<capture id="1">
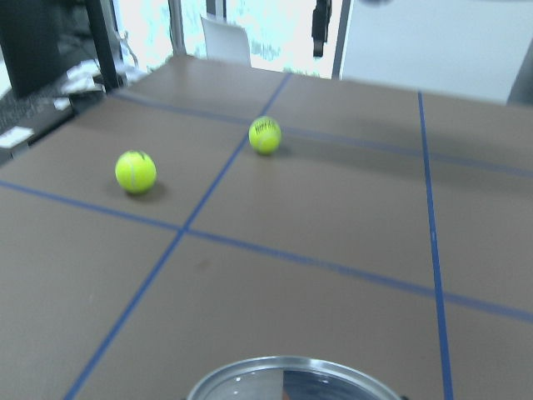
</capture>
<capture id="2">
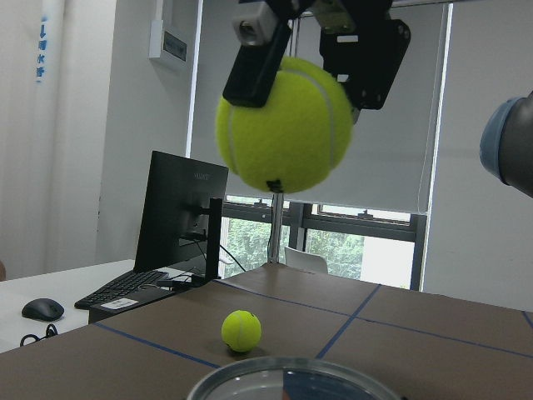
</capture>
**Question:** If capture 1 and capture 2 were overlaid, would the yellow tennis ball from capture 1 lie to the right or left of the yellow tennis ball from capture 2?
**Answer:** Left.

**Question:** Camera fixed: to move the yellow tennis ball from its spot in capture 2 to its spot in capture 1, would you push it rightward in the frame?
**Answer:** No.

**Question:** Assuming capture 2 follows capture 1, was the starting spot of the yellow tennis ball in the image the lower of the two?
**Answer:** No.

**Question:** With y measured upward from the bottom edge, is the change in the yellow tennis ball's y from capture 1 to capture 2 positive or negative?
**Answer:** Negative.

